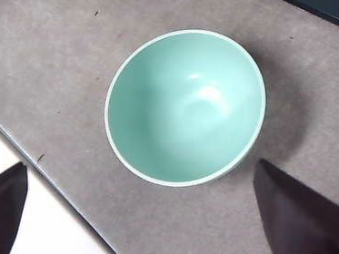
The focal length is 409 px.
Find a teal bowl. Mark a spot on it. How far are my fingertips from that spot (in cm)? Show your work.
Where the fingertips would meet: at (144, 174), depth ≈ 12.3 cm
Teal bowl: at (185, 107), depth ≈ 34.8 cm
Forward = object depth − fingertip depth = 34.8 − 12.3 = 22.5 cm
Right of the fingertips ≈ 3.7 cm
Down from the fingertips ≈ -0.3 cm
Straight-line distance = √(forward² + right² + down²) = √(22.5² + 3.7² + (-0.3)²) = 22.8 cm
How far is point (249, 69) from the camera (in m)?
0.294
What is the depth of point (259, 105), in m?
0.282
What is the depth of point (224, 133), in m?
0.325
